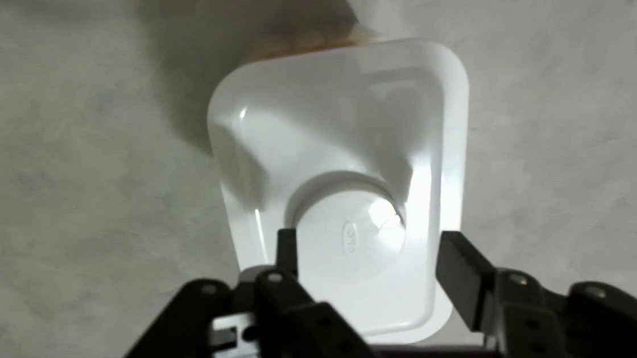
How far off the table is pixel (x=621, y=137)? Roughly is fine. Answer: Approximately 0.00 meters.
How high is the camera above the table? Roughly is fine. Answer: Approximately 0.33 meters.
